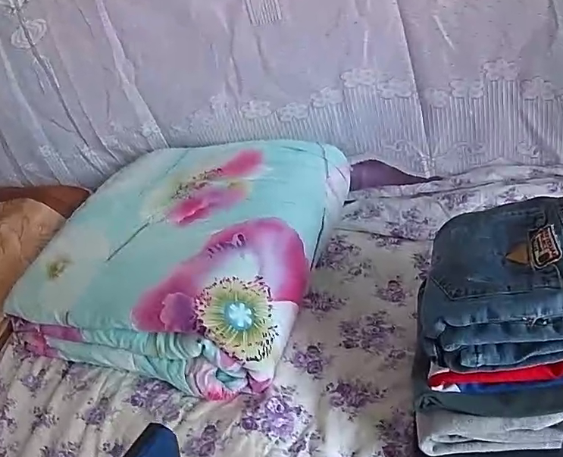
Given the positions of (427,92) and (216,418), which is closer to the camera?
(216,418)

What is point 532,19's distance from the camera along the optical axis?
21.20 inches

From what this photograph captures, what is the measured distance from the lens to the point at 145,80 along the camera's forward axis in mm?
768

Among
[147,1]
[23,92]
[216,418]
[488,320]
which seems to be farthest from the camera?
[23,92]

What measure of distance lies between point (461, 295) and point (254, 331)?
22.1 cm

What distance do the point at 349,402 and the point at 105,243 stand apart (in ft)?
1.309

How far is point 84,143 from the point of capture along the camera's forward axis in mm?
872

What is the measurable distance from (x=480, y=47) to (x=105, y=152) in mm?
697

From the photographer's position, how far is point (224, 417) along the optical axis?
18.88 inches

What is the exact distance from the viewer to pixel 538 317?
0.324 meters

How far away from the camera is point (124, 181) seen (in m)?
0.776

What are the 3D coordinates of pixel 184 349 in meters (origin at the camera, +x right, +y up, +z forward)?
(-0.111, -0.130, 0.501)

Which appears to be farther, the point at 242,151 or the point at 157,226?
the point at 242,151

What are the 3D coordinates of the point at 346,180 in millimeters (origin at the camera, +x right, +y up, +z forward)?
(104, 78, 754)

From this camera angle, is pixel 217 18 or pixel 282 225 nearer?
pixel 282 225

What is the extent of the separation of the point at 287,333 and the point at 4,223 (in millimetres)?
602

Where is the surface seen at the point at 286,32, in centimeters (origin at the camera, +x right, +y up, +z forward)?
(-0.3, 30.2, 67.7)

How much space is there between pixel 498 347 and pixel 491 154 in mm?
412

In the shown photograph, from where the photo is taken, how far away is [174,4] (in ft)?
2.224

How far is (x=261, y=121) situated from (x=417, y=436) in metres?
0.562

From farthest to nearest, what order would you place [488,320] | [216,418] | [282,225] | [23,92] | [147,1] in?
[23,92]
[147,1]
[282,225]
[216,418]
[488,320]

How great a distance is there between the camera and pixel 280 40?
685 millimetres

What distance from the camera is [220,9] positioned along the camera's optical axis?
26.54 inches
